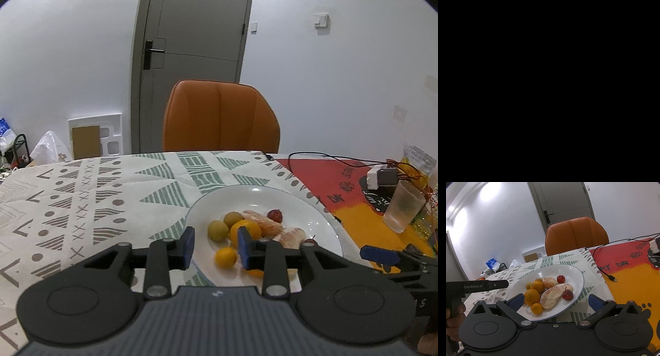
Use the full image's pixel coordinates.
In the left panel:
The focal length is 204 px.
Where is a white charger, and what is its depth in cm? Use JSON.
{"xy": [382, 177], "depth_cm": 44.2}
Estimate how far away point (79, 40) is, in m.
0.95
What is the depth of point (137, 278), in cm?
19.6
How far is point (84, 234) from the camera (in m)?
0.22
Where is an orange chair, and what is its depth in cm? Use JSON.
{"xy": [220, 117], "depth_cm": 74.8}
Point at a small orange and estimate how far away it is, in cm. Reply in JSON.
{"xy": [225, 257], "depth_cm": 21.8}
